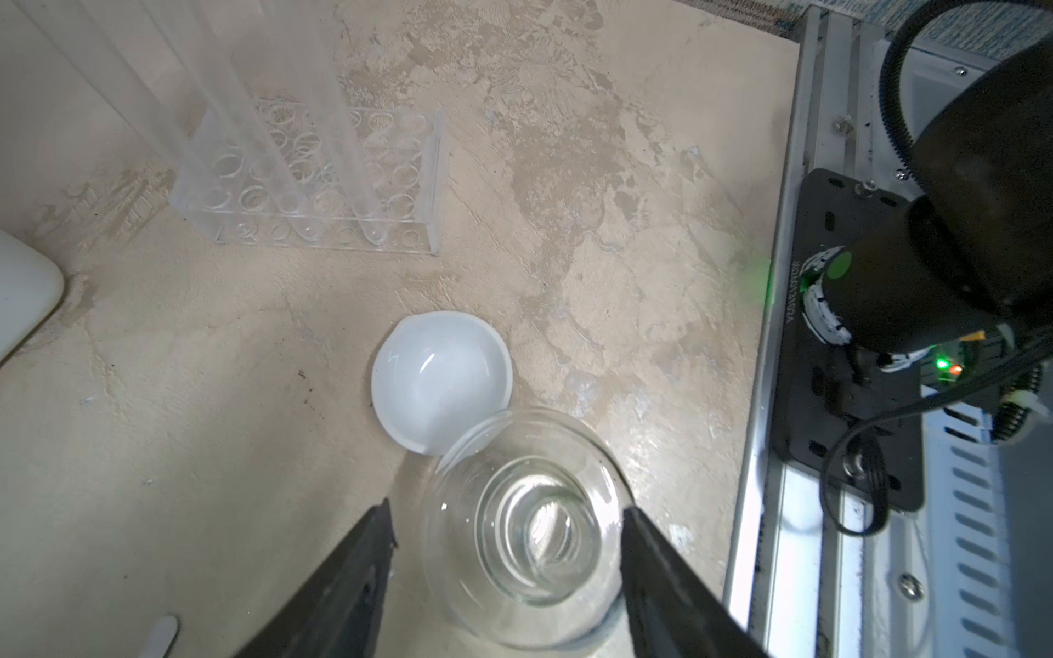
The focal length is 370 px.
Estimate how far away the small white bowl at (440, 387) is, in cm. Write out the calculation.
Actual span ≈ 6.6 cm
Edge pixels: (379, 419), (495, 332)
Apparent span = sqrt((495 - 379)^2 + (419 - 332)^2) = 145 px
Distance from the camera = focal length * actual span / apparent span = 370 * 6.6 / 145 = 16.8 cm
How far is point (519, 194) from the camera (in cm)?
24.7
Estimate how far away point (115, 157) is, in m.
0.24
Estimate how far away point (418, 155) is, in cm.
25.2
